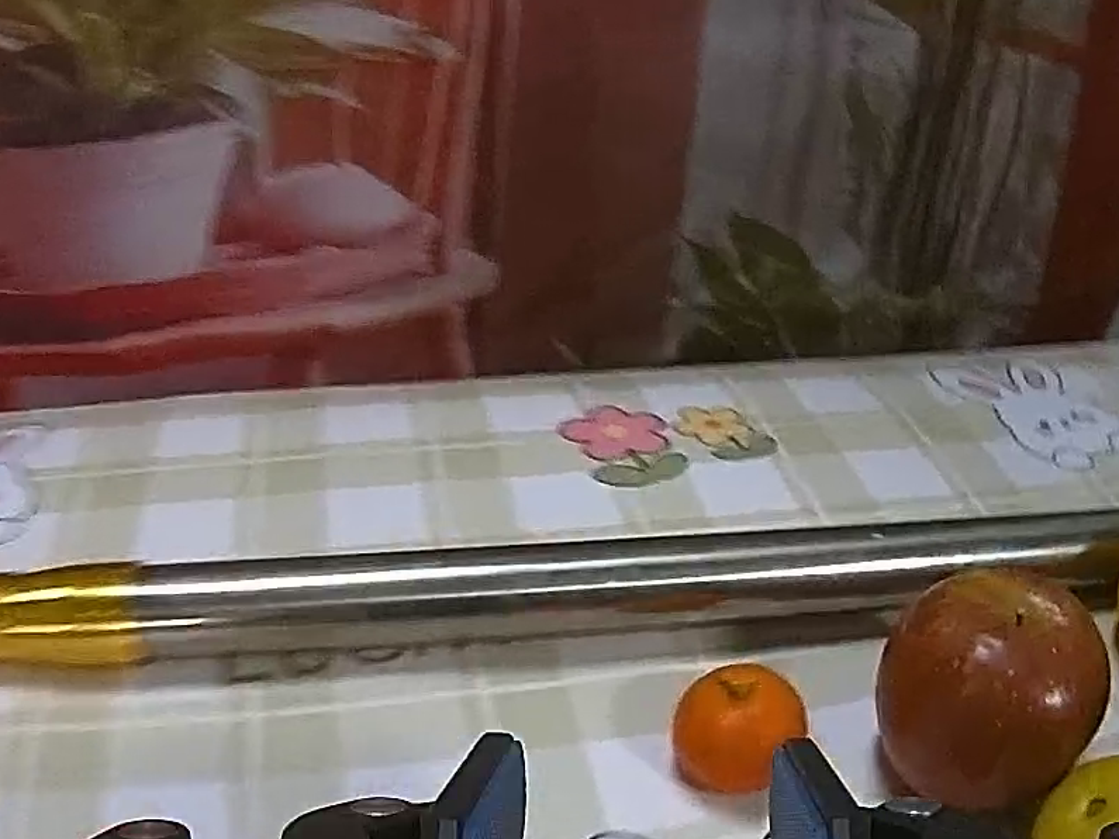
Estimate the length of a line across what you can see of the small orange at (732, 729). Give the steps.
Physical size ≈ 3.8 cm
Endpoints: (689, 787), (775, 672)
Size in the image = sqrt((775 - 689)^2 + (787 - 672)^2) = 144 px
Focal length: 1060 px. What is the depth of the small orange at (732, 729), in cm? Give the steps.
Depth = focal length * physical size / size in the image = 1060 * 3.8 / 144 = 28.0 cm
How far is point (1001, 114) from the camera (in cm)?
63.6
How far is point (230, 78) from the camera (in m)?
0.475
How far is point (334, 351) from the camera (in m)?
0.588
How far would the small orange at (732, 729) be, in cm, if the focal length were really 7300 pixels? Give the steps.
Depth = focal length * physical size / size in the image = 7300 * 3.8 / 144 = 192.6 cm
